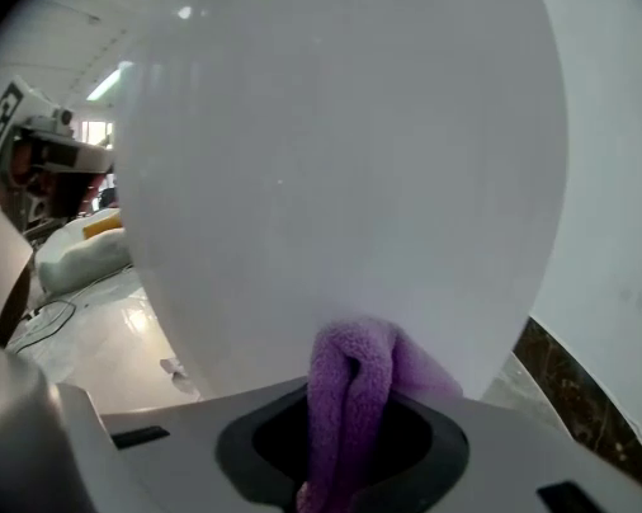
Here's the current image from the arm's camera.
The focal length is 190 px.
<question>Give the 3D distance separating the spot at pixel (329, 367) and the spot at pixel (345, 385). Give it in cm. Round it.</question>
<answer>roughly 1 cm</answer>
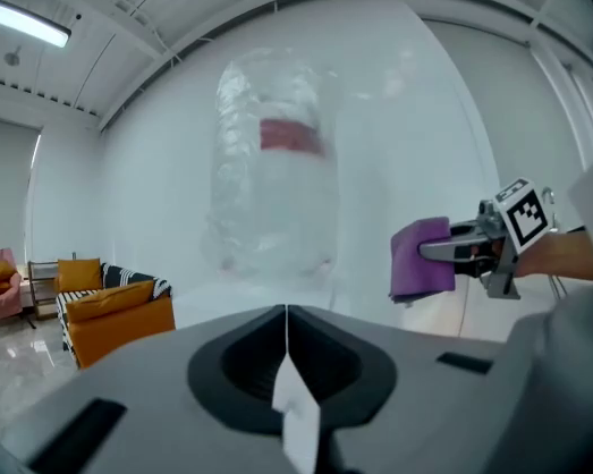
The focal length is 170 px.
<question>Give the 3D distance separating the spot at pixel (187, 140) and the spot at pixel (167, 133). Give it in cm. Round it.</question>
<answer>roughly 33 cm</answer>
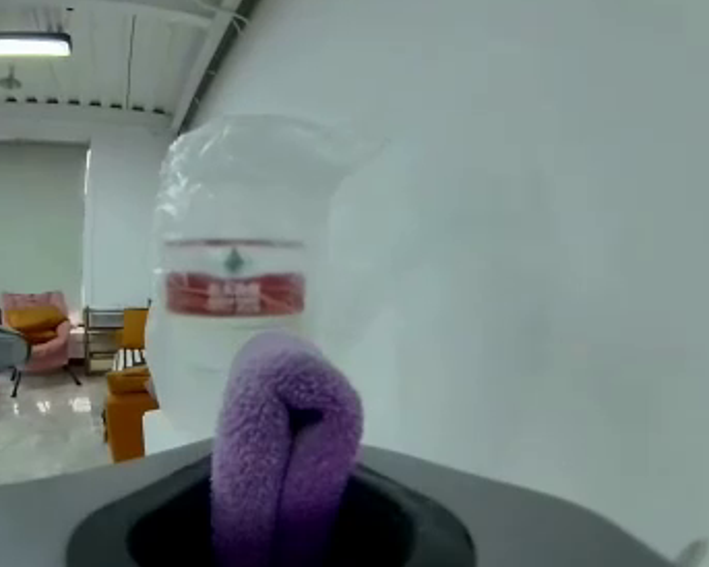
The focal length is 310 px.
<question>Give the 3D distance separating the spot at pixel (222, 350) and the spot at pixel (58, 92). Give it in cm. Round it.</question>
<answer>roughly 365 cm</answer>
